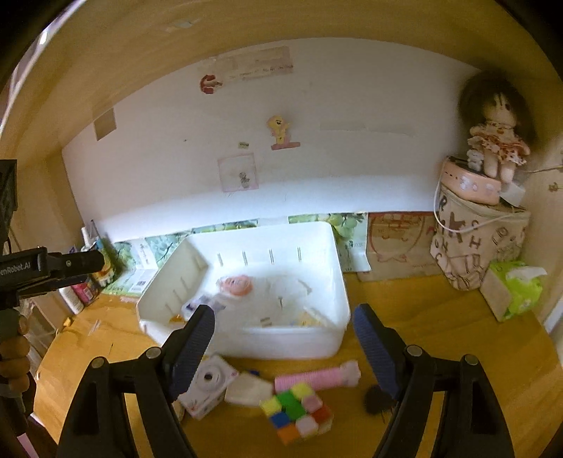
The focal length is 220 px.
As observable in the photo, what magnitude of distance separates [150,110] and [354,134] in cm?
39.1

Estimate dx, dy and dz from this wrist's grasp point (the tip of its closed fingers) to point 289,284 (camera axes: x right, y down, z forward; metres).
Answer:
(0.008, 0.031, 0.278)

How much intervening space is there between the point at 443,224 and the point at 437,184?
84 mm

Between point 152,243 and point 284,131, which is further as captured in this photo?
point 152,243

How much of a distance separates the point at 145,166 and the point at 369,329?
48.5 centimetres

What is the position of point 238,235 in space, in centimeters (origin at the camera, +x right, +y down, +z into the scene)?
(-9.5, -2.6, 43.8)

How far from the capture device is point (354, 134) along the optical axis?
32.0cm

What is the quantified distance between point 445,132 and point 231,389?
547 millimetres

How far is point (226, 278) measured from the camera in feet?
1.384

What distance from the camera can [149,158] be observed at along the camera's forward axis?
36.0 centimetres

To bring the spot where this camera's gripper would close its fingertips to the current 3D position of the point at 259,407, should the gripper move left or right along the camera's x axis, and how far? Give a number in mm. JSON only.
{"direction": "left", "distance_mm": 33}

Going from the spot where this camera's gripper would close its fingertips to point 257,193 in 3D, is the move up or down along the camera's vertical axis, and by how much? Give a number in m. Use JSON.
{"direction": "up", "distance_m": 0.137}

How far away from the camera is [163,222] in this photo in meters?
0.440

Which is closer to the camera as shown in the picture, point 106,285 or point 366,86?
point 366,86

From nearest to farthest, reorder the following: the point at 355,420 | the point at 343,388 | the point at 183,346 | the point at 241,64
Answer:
the point at 183,346 < the point at 355,420 < the point at 343,388 < the point at 241,64

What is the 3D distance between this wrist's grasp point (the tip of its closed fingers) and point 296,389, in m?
0.122

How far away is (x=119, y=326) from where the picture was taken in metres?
0.347

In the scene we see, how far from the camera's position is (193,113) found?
314 millimetres

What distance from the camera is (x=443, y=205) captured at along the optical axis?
1.071 feet

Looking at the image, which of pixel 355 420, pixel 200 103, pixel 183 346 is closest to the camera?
pixel 183 346

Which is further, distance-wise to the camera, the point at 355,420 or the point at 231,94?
the point at 231,94

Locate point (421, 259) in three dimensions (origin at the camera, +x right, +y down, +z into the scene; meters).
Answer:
(0.294, 0.023, 0.401)

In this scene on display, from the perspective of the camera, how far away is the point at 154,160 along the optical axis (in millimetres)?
363

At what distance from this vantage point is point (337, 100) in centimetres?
29.2

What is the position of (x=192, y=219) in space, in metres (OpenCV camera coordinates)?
(-0.196, -0.061, 0.432)

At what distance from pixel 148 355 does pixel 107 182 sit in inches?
21.42

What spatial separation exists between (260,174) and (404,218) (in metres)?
0.296
